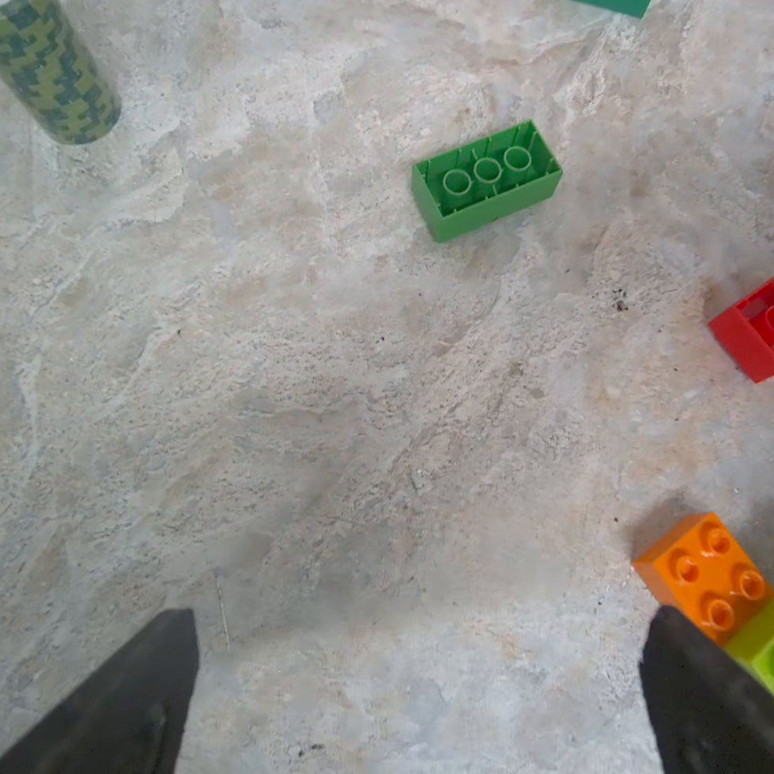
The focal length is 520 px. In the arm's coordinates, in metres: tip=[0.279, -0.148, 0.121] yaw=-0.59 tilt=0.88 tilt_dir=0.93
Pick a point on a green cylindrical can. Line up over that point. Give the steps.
Green cylindrical can: pixel (30, 46)
Spot straight below the gripper: (403, 598)
Offset right in the image ≈ -0.155 m
Offset up in the image ≈ 0.192 m
Image right, in the arm's axes = (cos(yaw), sin(yaw)) = (cos(-0.59), sin(-0.59)) = (0.831, -0.556)
Image up, in the arm's axes = (-sin(yaw), cos(yaw)) = (0.556, 0.831)
Move = offset right * image right + offset up * image up = -0.155 * (0.831, -0.556) + 0.192 * (0.556, 0.831) = (-0.022, 0.246) m
New position = tip + move = (0.279, -0.148) + (-0.022, 0.246) = (0.257, 0.098) m
Length of the move = sqrt((-0.022)^2 + 0.246^2) = 0.247 m
Lined up before the move (within 0.02 m)? 0.247 >= 0.02, so no
